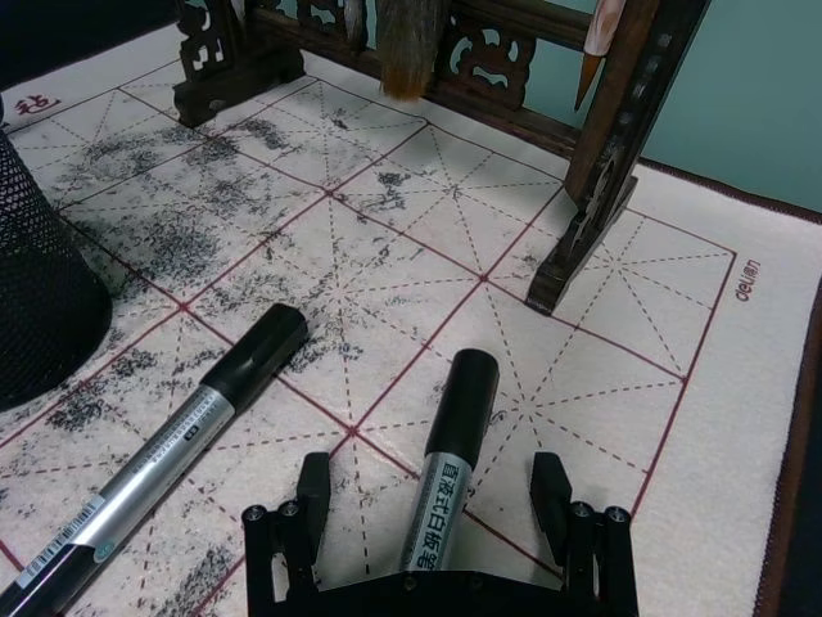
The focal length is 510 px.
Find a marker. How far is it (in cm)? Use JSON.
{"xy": [86, 543], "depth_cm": 15.3}
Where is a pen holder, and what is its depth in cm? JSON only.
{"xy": [55, 302], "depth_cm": 19.1}
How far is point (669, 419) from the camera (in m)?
0.202
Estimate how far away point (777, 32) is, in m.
0.255
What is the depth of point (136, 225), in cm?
26.1
